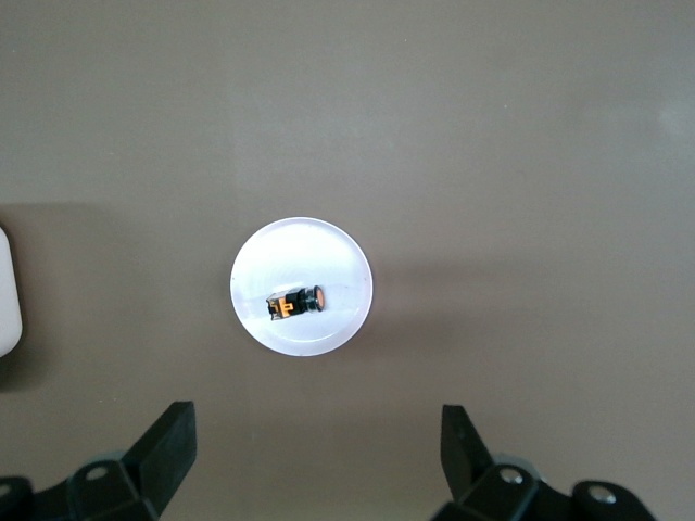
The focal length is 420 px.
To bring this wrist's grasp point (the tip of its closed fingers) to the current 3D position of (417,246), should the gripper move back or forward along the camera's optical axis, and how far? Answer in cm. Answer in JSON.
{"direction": "forward", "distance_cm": 39.2}

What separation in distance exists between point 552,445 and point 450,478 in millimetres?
560

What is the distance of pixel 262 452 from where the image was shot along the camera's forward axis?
1.971ft

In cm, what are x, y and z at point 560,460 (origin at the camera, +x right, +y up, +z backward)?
(30.3, -28.6, -60.0)

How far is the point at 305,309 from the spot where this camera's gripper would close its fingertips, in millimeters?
376

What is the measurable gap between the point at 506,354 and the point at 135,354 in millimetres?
514

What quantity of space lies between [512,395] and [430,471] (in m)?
0.161

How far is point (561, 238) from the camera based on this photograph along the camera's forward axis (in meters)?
0.553

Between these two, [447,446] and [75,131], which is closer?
[447,446]

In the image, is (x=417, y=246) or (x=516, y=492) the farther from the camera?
(x=417, y=246)

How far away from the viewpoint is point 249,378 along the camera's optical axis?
23.03 inches

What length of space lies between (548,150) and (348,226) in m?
0.276

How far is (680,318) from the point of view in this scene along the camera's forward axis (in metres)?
0.568

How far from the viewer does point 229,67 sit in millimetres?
523

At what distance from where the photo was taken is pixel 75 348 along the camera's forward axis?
1.900ft

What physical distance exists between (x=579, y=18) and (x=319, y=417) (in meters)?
0.617

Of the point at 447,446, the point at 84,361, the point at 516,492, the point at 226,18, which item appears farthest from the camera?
the point at 84,361

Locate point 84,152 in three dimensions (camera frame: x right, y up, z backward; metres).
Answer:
(-0.344, 0.142, -0.539)

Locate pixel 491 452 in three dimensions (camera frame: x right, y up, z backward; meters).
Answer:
(0.202, -0.272, -0.598)

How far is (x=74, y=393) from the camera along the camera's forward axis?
589 mm

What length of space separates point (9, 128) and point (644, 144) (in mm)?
815

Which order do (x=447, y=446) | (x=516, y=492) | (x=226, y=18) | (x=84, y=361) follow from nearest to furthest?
1. (x=516, y=492)
2. (x=447, y=446)
3. (x=226, y=18)
4. (x=84, y=361)

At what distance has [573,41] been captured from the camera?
51.5 centimetres

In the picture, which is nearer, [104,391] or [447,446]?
[447,446]

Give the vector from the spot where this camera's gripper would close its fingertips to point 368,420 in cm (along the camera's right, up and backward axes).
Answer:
(3.7, -16.4, -42.8)

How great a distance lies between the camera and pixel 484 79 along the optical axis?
52.3 cm

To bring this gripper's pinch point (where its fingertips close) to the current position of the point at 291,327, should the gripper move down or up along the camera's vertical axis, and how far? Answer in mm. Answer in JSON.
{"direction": "down", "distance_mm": 28}
